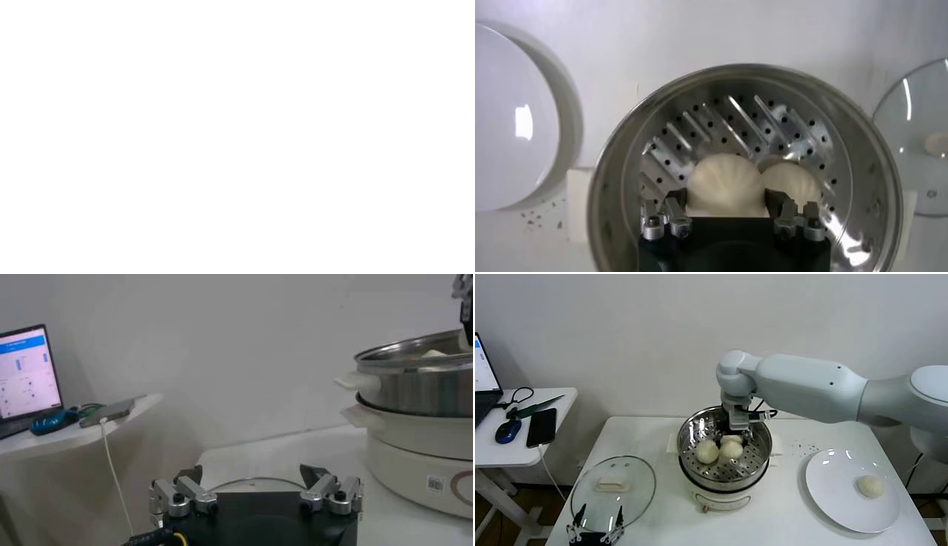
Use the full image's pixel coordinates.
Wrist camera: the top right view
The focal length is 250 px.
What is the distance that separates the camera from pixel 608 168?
0.238m

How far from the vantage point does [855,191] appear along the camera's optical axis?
0.954ft

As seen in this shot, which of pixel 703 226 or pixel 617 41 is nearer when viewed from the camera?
pixel 703 226

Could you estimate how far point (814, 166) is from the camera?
29.1 cm

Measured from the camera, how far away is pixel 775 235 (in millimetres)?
150

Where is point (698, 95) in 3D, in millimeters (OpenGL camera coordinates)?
(-18, 48, -275)

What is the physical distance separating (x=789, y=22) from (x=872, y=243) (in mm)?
342

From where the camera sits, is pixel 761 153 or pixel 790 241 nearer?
pixel 790 241

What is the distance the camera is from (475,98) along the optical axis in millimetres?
417

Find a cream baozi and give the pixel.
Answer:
(725, 177)

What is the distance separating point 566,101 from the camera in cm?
42.6

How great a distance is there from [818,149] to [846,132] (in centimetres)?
3.7

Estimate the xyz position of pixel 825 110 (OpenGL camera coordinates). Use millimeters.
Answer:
(121, 31, -266)

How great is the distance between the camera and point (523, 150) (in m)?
0.430

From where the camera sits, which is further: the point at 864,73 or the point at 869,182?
the point at 864,73

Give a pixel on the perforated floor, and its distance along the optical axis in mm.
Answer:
(719, 126), 283 mm

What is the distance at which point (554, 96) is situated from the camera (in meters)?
0.402

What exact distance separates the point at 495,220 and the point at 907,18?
82.6cm

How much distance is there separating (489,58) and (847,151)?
558 mm
